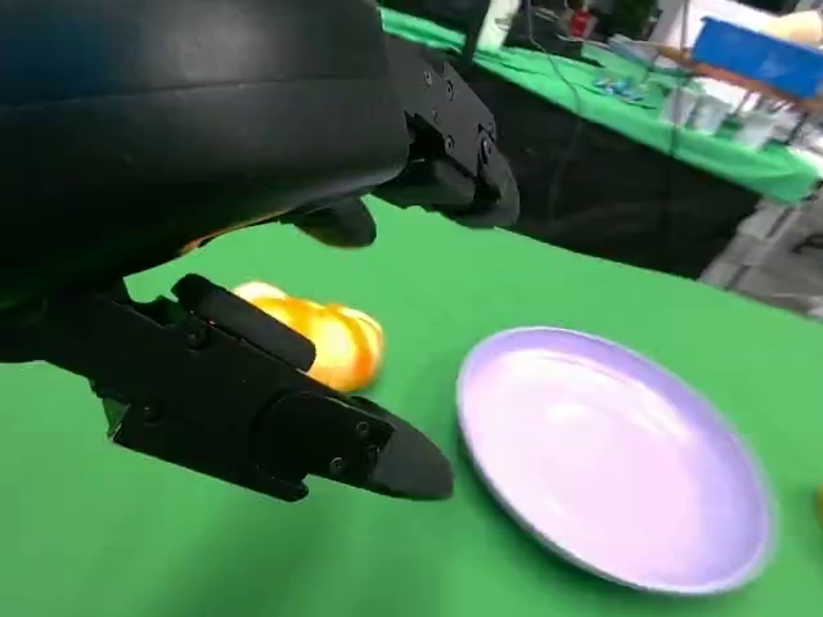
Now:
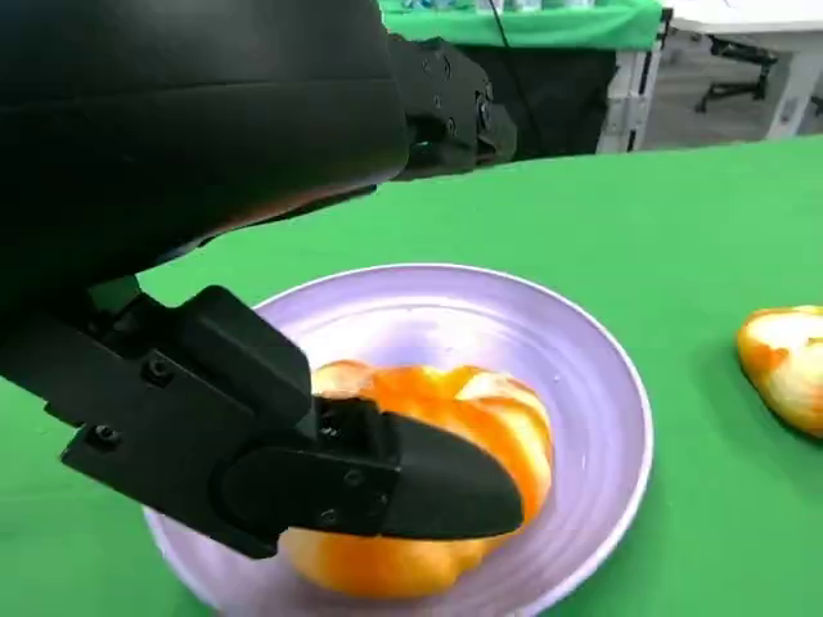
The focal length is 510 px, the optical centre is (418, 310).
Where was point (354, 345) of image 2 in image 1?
[556, 385]
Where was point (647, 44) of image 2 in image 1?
[792, 201]
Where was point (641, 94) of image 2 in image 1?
[767, 238]
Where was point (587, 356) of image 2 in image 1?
[720, 460]
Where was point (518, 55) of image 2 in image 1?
[677, 167]
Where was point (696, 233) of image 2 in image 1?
[800, 395]
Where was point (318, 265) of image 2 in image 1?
[520, 308]
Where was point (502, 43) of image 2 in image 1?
[669, 152]
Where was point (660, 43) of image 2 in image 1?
[803, 204]
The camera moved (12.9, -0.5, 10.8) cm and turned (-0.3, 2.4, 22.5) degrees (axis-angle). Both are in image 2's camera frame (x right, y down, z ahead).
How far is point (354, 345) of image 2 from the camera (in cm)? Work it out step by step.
Same point in image 1: (556, 385)
Lens distortion: small
Without the rotation = (556, 385) rotated by (0.3, -2.4, -22.5) degrees = (551, 328)
Disparity in x = 551 − 354 = 197 px
Pixels from centre = 551 − 418 = 133 px
Depth = (focal length × move right − pixels from centre × move ahead) ÷ disparity = (510 × 12.9 − 133 × 10.8) ÷ 197 = (6579 − 1436.4) ÷ 197 = 5142.6 ÷ 197 = 26.1 cm
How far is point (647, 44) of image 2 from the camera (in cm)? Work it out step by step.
Same point in image 1: (792, 201)
Lens distortion: small
Without the rotation = (792, 201) rotated by (0.3, -2.4, -22.5) degrees = (693, 74)
Disparity in x = 693 − 647 = 46 px
Pixels from centre = 693 − 418 = 275 px
Depth = (focal length × move right − pixels from centre × move ahead) ÷ disparity = (510 × 12.9 − 275 × 10.8) ÷ 46 = (6579 − 2970) ÷ 46 = 3609 ÷ 46 = 78.5 cm
